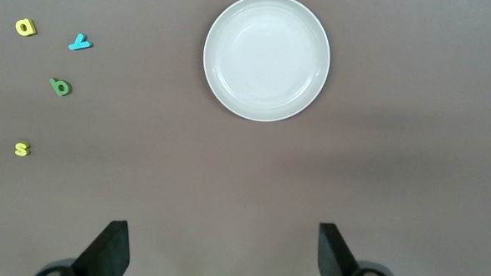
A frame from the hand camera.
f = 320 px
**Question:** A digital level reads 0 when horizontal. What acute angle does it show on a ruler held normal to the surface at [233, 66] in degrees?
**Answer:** around 86 deg

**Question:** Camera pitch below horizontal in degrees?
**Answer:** around 71 deg

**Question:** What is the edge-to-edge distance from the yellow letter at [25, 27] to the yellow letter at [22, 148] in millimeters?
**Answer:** around 188 mm

